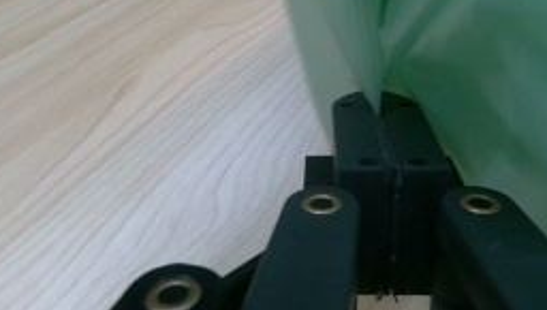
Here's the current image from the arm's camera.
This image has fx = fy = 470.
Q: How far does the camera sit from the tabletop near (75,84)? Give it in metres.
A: 0.225 m
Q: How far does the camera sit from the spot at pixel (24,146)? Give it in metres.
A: 0.209 m
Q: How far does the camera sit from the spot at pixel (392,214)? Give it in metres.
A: 0.087 m
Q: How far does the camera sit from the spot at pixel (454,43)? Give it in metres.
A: 0.124 m
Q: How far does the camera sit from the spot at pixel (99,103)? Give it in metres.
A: 0.219 m
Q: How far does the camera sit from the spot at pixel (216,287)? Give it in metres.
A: 0.064 m
